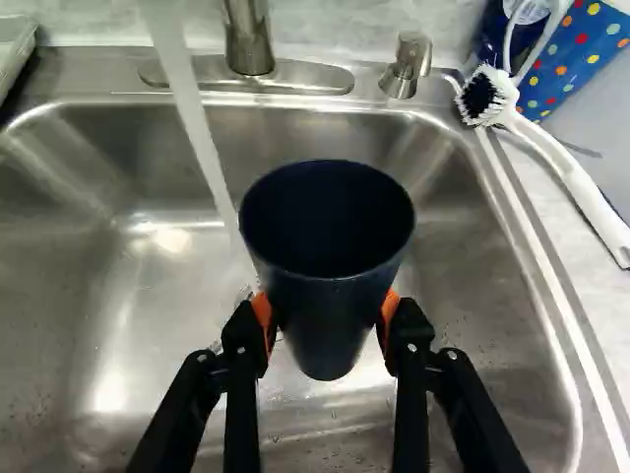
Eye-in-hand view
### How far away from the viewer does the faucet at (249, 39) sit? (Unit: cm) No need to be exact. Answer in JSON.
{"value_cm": 24}

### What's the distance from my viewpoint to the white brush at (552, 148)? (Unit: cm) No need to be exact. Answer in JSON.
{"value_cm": 28}

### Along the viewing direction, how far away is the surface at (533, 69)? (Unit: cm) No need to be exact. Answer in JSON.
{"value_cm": 28}

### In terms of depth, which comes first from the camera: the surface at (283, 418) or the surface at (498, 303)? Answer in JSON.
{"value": "surface at (498, 303)"}

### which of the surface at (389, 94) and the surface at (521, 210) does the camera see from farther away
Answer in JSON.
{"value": "surface at (389, 94)"}

